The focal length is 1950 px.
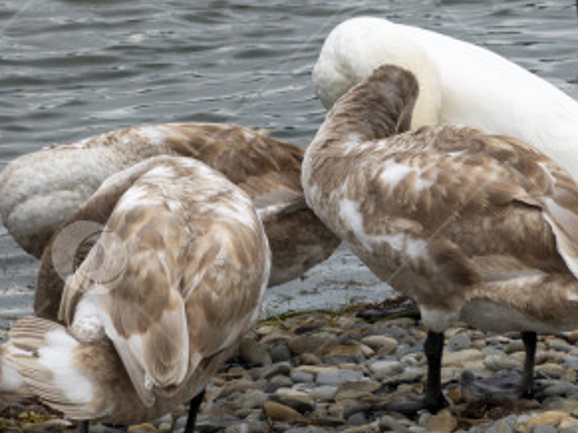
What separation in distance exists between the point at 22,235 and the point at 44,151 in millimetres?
418

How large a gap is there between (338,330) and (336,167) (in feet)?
4.67

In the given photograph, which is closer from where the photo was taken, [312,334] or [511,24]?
[312,334]

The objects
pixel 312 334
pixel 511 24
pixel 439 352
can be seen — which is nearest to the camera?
pixel 439 352

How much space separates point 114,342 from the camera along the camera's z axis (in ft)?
22.8

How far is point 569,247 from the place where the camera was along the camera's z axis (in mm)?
7263

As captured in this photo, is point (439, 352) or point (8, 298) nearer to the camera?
point (439, 352)

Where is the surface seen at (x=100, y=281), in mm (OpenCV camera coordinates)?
(-692, 237, 7141)

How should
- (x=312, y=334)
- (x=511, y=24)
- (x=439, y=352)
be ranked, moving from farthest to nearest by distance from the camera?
(x=511, y=24)
(x=312, y=334)
(x=439, y=352)

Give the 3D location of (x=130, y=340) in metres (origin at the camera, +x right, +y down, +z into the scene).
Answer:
(-0.56, 0.44, 6.89)

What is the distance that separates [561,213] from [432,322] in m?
0.67

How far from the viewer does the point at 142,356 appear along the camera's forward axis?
6.86 meters

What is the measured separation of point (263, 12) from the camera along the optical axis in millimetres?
15795

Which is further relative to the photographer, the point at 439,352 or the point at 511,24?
the point at 511,24

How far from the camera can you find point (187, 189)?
7715 mm

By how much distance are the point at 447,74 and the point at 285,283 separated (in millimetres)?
1347

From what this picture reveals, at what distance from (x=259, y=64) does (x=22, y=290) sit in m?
4.66

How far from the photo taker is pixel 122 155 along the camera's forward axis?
915 cm

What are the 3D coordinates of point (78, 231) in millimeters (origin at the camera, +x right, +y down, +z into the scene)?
(-885, 63, 8182)

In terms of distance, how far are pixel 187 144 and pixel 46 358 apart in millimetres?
2437

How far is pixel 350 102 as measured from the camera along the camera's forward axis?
8.59 metres

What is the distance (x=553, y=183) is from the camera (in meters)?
7.51

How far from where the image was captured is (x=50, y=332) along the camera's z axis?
708 centimetres
